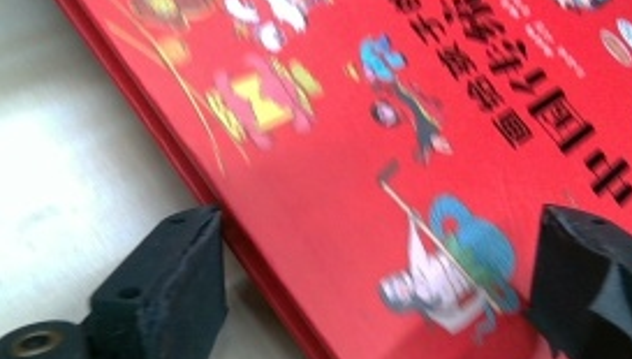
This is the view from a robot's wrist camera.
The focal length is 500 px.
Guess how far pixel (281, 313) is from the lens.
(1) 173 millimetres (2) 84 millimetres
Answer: (2)
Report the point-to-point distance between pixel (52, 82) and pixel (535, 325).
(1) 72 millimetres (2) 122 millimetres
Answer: (2)
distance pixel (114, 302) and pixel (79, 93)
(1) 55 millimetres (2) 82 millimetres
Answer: (2)
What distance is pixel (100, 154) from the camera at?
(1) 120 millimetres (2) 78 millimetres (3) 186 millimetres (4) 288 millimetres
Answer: (1)
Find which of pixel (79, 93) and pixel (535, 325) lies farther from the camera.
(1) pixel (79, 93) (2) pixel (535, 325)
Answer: (1)
